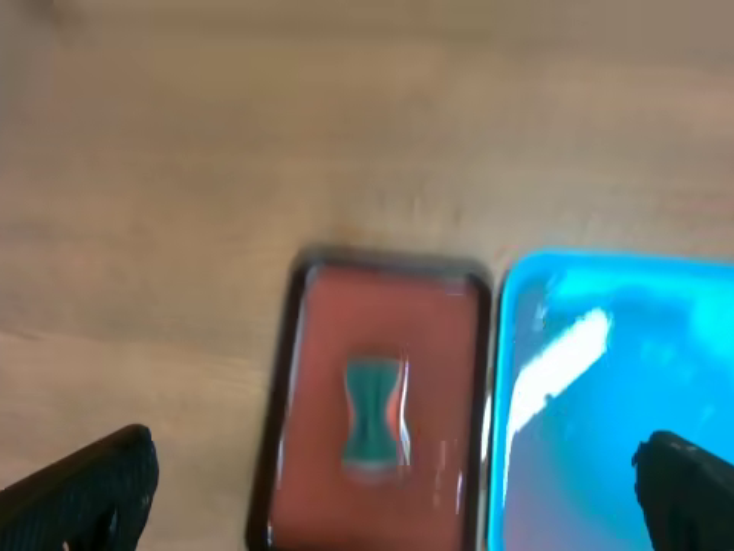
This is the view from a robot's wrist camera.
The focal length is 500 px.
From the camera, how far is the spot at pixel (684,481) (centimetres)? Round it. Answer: 8cm.
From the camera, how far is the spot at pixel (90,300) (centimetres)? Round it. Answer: 54cm.
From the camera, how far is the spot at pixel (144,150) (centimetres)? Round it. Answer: 60cm.
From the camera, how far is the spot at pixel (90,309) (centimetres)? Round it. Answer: 54cm.
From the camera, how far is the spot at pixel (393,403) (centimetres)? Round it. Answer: 45cm.
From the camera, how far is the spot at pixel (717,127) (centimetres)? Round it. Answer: 53cm.
